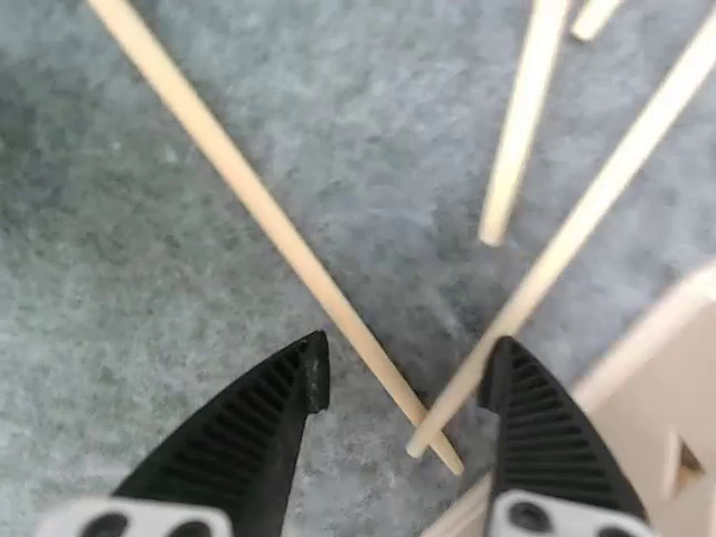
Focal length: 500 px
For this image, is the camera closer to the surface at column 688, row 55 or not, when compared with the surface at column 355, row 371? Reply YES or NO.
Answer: YES
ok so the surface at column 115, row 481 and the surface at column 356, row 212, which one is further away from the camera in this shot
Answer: The surface at column 115, row 481
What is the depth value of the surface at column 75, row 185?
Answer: 0.108 m
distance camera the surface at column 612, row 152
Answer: 0.109 m
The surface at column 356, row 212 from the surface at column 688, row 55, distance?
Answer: 0.073 m
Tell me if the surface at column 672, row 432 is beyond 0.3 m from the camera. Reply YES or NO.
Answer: NO
